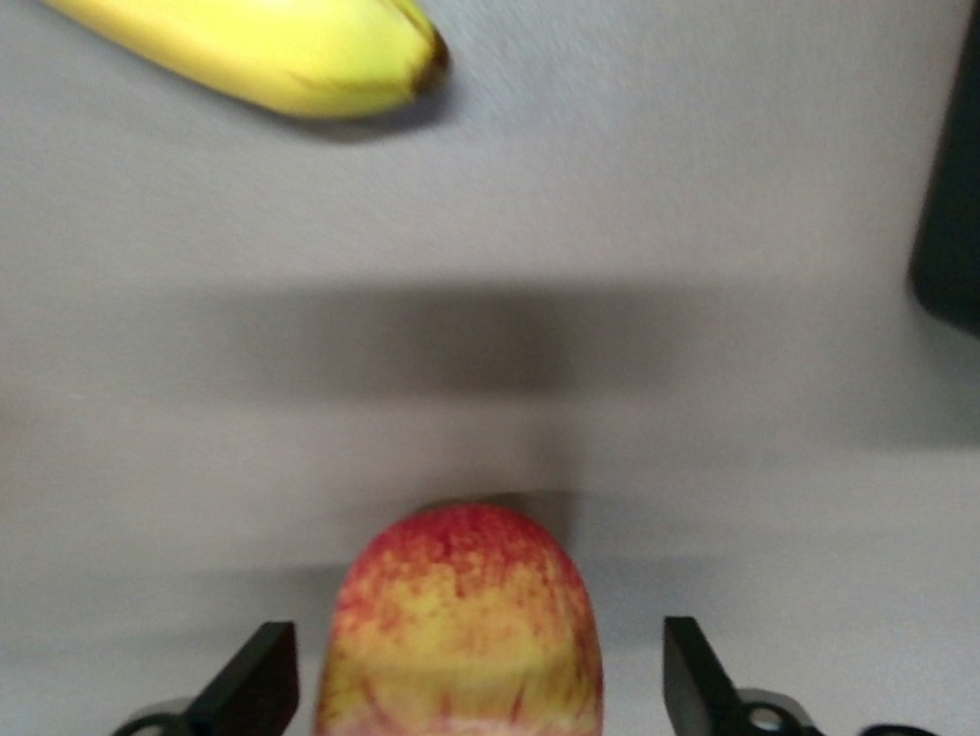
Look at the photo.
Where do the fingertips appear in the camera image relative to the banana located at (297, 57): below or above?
Below.
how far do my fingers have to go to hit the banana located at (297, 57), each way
Left 2.9 centimetres; up 12.5 centimetres; back 4.6 centimetres.
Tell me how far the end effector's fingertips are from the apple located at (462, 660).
Approximately 4.8 centimetres.
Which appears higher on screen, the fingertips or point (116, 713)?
The fingertips.
